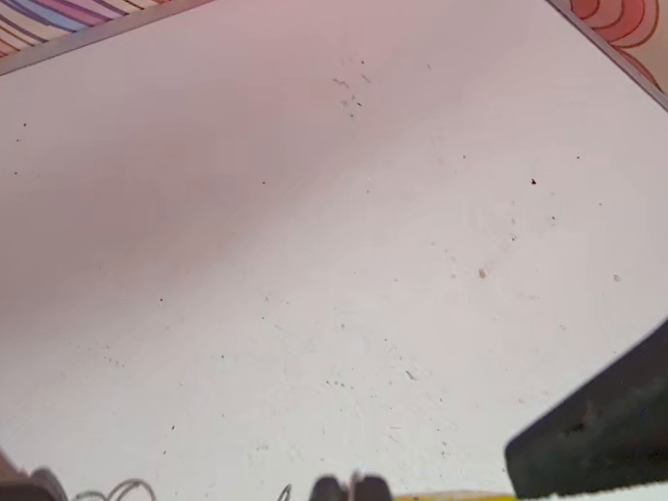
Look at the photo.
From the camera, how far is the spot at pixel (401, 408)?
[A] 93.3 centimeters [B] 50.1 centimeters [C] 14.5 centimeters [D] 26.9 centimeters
B
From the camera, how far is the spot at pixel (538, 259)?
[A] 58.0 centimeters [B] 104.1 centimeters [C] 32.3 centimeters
A
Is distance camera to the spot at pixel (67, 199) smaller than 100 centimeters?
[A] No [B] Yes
B
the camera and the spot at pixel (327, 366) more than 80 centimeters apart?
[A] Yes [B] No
B
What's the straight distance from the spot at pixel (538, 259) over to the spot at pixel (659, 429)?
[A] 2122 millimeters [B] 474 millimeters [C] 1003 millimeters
B
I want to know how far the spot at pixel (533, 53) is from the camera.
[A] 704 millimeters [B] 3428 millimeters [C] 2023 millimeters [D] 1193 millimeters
A
